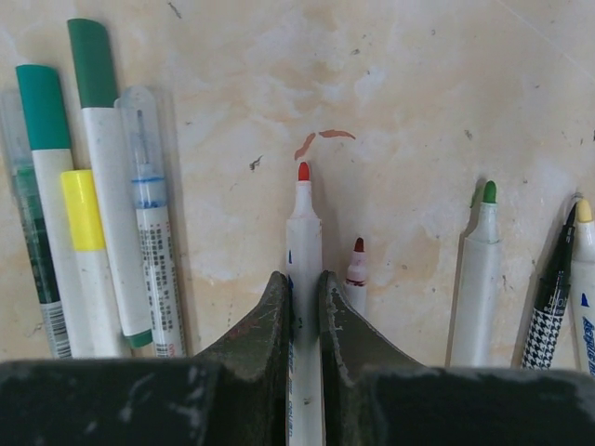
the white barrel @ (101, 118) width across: 1.2 cm.
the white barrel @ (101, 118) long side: 8.6 cm.
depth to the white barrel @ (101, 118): 14.5 cm.
